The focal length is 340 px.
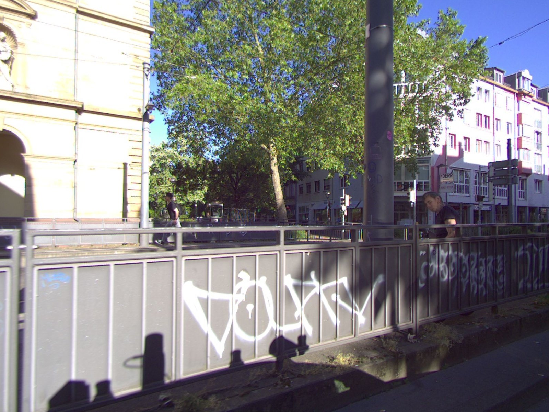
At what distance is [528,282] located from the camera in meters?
4.29

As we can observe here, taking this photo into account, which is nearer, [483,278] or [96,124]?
[483,278]

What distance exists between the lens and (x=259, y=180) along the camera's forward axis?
33802 millimetres

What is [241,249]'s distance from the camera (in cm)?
1164

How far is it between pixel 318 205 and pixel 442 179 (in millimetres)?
16107

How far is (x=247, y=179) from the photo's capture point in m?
34.2

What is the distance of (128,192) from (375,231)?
16.4 m

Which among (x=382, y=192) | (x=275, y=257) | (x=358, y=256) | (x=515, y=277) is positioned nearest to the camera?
(x=358, y=256)

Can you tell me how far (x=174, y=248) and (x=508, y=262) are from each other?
28.3ft

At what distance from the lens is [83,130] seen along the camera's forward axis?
1608 cm

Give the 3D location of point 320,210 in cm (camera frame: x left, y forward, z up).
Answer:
(-644, 4714, -68)

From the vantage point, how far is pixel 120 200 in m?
16.9

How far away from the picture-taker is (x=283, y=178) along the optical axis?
4706 cm

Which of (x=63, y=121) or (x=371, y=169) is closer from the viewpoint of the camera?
(x=371, y=169)

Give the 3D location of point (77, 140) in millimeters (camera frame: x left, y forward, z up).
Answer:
(9468, 15955, 3006)

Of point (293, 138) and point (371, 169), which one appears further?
point (293, 138)

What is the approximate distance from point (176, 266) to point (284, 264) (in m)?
2.80

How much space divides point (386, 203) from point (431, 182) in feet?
104

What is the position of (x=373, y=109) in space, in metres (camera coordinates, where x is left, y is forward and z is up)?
(-0.87, 3.04, 0.82)

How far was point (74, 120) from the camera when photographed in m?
15.8

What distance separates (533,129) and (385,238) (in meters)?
53.6

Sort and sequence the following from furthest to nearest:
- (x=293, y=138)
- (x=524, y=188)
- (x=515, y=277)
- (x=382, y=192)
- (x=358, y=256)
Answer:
(x=524, y=188) > (x=293, y=138) > (x=515, y=277) > (x=382, y=192) > (x=358, y=256)

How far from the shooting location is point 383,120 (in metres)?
3.06
